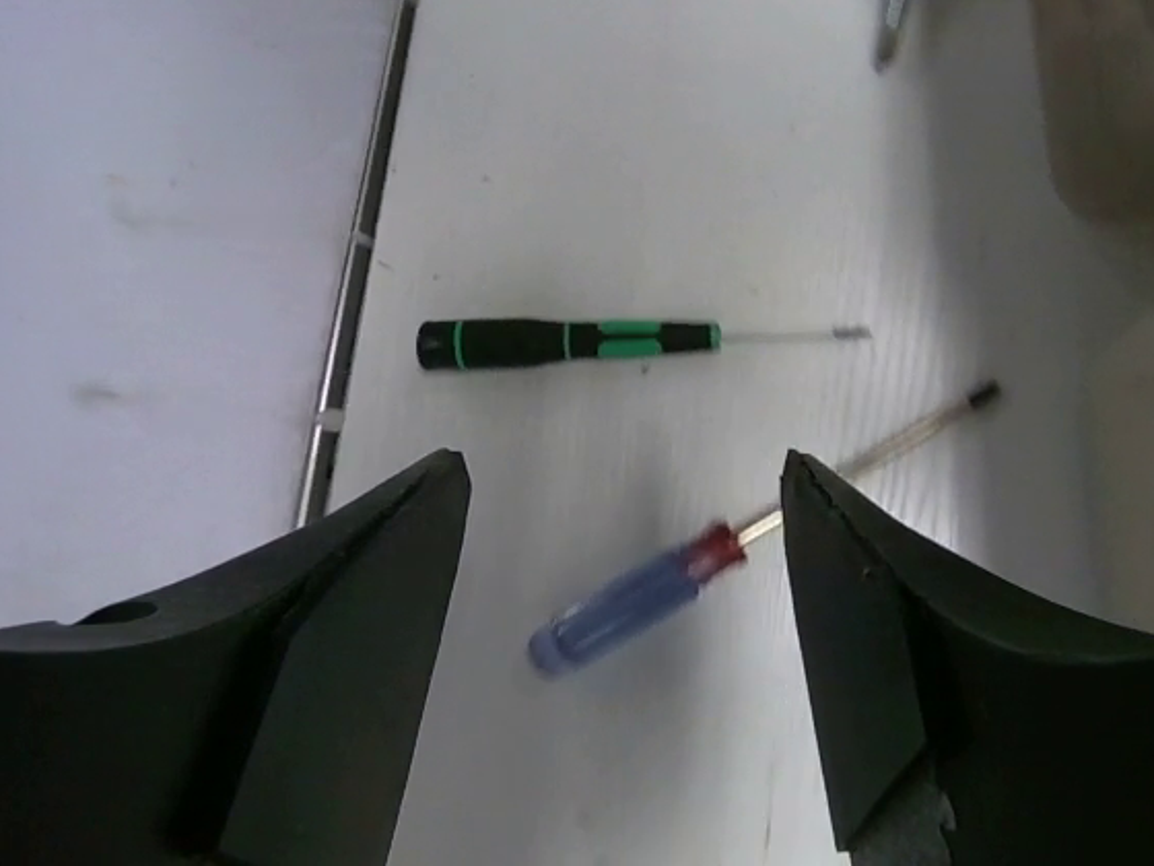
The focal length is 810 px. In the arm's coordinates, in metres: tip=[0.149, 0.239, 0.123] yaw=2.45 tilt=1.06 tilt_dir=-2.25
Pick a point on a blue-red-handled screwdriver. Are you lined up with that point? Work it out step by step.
Blue-red-handled screwdriver: pixel (652, 590)
Spot straight below the gripper: (645, 496)
Error right in the image ≈ 0.003 m
Error up in the image ≈ -0.029 m
Image right, in the arm's axes = (cos(yaw), sin(yaw)) = (cos(2.45), sin(2.45)) = (-0.770, 0.638)
Image up, in the arm's axes = (-sin(yaw), cos(yaw)) = (-0.638, -0.770)
Move = error right * image right + error up * image up = 0.003 * (-0.770, 0.638) + (-0.029) * (-0.638, -0.770) = (0.016, 0.024) m
Goal = tip + move = (0.149, 0.239) + (0.016, 0.024) = (0.165, 0.263) m
Length of the move = sqrt(0.016^2 + 0.024^2) = 0.029 m
Lined up (within 0.02 m)? 0.029 >= 0.02, so no
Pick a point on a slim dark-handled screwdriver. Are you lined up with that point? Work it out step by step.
Slim dark-handled screwdriver: pixel (555, 343)
Spot straight below the gripper: (645, 496)
Error right in the image ≈ -0.029 m
Error up in the image ≈ 0.050 m
Image right, in the arm's axes = (cos(yaw), sin(yaw)) = (cos(2.45), sin(2.45)) = (-0.770, 0.638)
Image up, in the arm's axes = (-sin(yaw), cos(yaw)) = (-0.638, -0.770)
Move = error right * image right + error up * image up = -0.029 * (-0.770, 0.638) + 0.050 * (-0.638, -0.770) = (-0.010, -0.057) m
Goal = tip + move = (0.149, 0.239) + (-0.010, -0.057) = (0.139, 0.182) m
Length of the move = sqrt((-0.010)^2 + (-0.057)^2) = 0.058 m
Lined up (within 0.02 m)? 0.058 >= 0.02, so no
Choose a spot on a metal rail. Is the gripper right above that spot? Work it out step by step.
Metal rail: pixel (369, 227)
Spot straight below the gripper: (645, 496)
Error right in the image ≈ -0.099 m
Error up in the image ≈ 0.095 m
Image right, in the arm's axes = (cos(yaw), sin(yaw)) = (cos(2.45), sin(2.45)) = (-0.770, 0.638)
Image up, in the arm's axes = (-sin(yaw), cos(yaw)) = (-0.638, -0.770)
Move = error right * image right + error up * image up = -0.099 * (-0.770, 0.638) + 0.095 * (-0.638, -0.770) = (0.016, -0.136) m
Goal = tip + move = (0.149, 0.239) + (0.016, -0.136) = (0.165, 0.103) m
Length of the move = sqrt(0.016^2 + (-0.136)^2) = 0.137 m
Lined up (within 0.02 m)? 0.137 >= 0.02, so no
